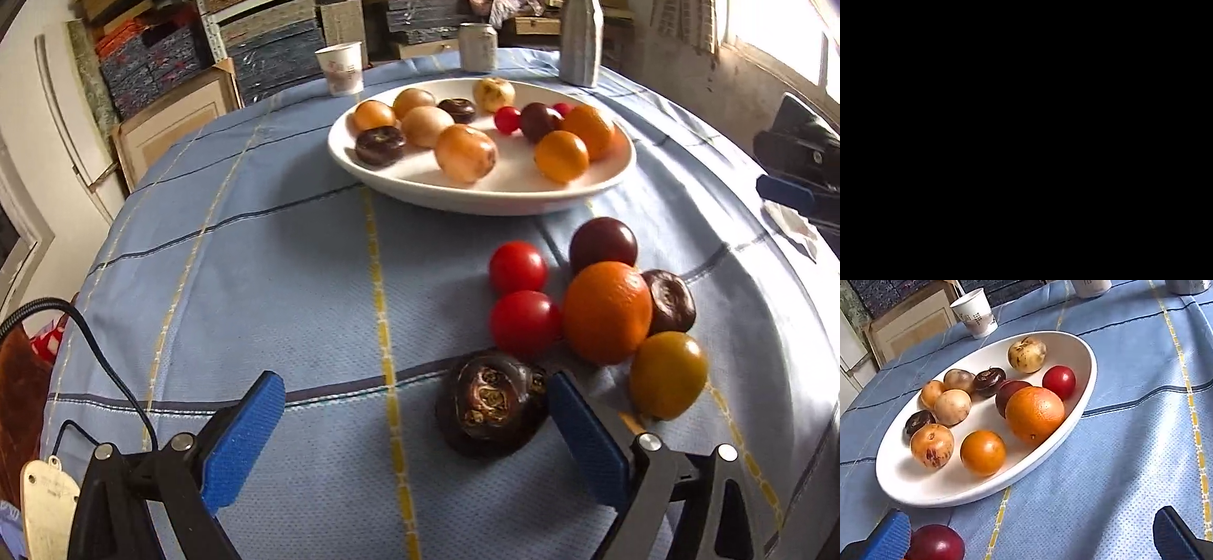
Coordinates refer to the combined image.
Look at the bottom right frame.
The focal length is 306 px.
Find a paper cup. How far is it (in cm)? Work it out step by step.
Position in the image: (977, 315)
Opposite edges: (962, 323), (991, 306)
Size in pixels = √((991 - 962)² + (323 - 306)²) = 34 px
True size ≈ 6.2 cm
Depth = focal length × true size / size in pixels = 306 × 6.2 / 34 = 55.8 cm
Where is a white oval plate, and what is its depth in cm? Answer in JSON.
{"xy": [912, 488], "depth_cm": 27.1}
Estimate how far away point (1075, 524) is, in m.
0.196
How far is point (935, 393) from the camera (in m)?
0.368
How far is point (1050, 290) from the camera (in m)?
0.588
